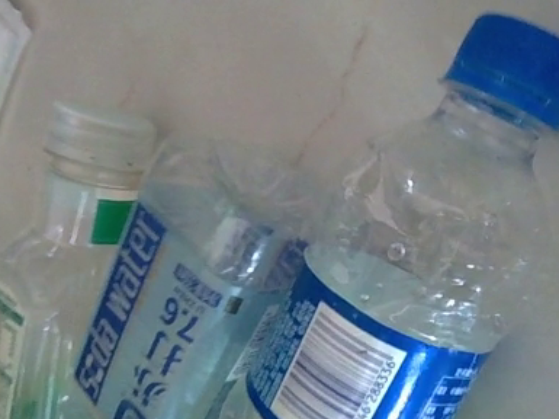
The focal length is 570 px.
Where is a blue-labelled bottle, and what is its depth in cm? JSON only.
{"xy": [426, 249], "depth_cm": 12.7}
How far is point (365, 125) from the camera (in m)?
0.19
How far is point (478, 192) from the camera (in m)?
0.12
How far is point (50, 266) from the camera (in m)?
0.22
